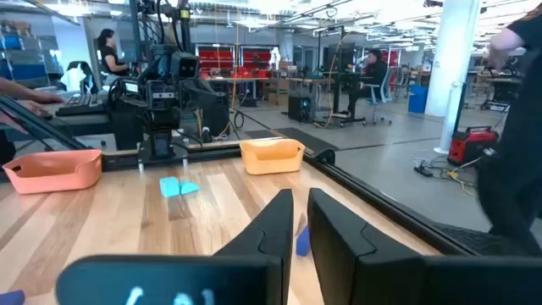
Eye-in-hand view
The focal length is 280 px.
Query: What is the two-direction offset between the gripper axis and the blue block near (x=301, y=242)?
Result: Right: 2.6 cm; down: 19.4 cm.
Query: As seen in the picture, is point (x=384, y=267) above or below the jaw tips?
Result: Below.
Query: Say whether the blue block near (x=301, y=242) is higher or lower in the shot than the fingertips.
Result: Lower.
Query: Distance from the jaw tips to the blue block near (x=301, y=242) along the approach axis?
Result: Roughly 22.1 cm.
